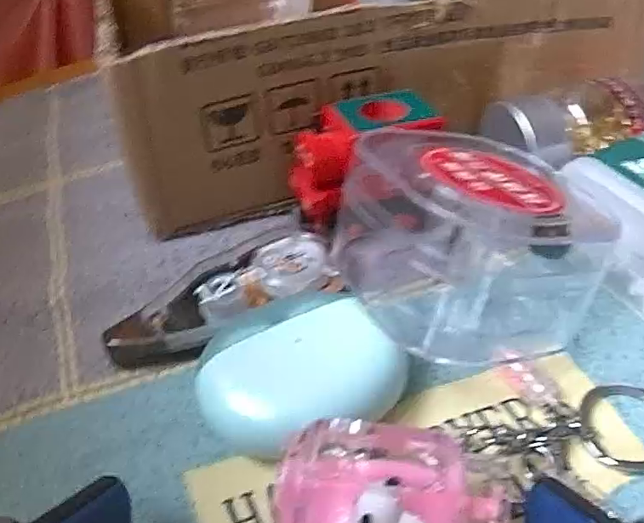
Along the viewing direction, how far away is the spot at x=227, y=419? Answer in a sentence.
I'd estimate 15.3 cm.
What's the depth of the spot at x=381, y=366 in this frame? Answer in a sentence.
The camera is 15.8 cm from the spot at x=381, y=366.
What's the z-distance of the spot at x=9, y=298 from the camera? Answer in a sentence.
The depth is 22.0 cm.
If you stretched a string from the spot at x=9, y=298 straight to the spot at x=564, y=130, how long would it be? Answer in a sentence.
I get 21.8 cm.
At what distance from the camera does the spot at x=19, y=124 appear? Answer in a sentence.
I'd estimate 35.2 cm.
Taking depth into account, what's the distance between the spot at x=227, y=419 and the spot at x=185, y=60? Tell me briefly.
11.6 cm
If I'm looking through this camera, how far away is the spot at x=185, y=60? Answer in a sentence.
It's 19.8 cm away.
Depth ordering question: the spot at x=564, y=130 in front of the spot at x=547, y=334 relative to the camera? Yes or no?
no
